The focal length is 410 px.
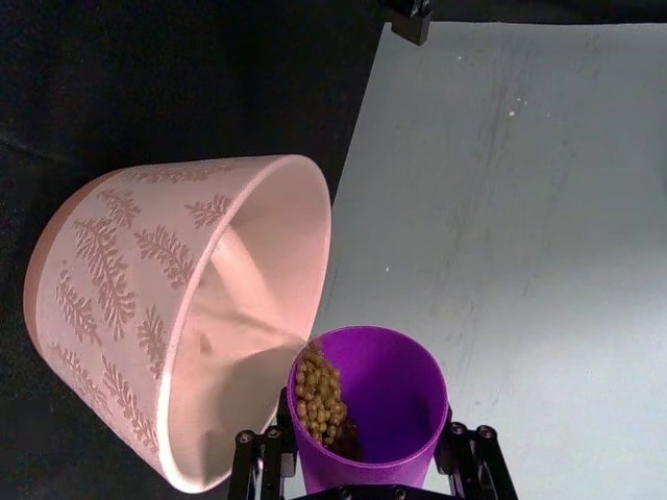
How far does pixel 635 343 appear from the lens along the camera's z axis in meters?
0.639

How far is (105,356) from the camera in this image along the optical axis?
0.393ft

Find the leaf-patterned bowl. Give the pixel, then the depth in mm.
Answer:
(137, 302), 115 mm

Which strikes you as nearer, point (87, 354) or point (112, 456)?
point (87, 354)

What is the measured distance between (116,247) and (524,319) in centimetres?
68.4

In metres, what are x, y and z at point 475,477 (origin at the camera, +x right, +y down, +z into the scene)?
(0.043, 0.069, 0.124)

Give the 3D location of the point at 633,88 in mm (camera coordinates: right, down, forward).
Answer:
(495, -269, 671)

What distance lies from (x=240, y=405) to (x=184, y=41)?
17.5 centimetres

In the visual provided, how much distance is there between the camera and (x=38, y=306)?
14.0 centimetres

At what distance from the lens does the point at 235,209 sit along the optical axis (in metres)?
0.119

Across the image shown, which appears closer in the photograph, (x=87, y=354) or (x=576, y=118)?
(x=87, y=354)

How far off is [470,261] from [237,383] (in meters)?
0.576

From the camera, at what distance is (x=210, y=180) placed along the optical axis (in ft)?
0.434

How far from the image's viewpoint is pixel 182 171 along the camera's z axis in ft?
0.474

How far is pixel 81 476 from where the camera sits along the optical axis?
20.3cm

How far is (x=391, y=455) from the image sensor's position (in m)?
0.168

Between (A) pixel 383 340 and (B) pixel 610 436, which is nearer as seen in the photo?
(A) pixel 383 340

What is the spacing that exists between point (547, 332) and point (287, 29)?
24.38 inches
